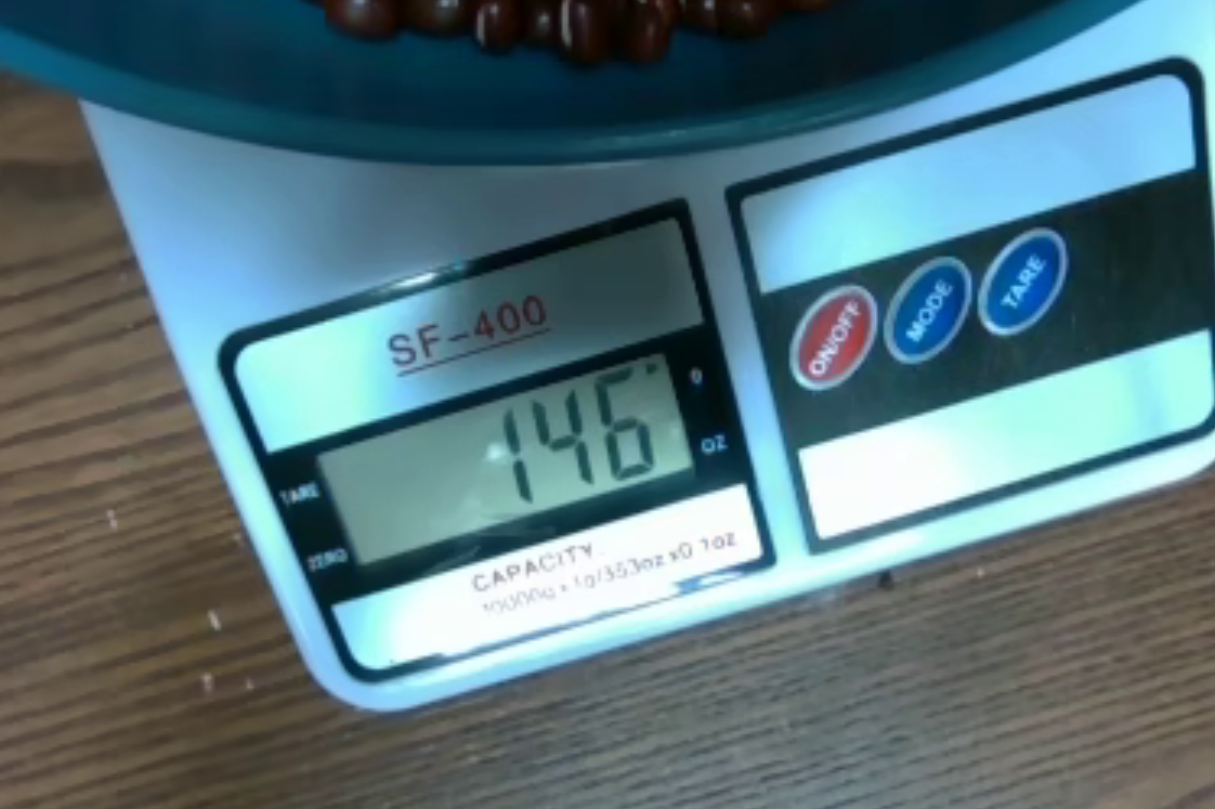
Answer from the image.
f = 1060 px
<question>Let me know the length of the display. I need it in cm.</question>
<answer>5.2</answer>
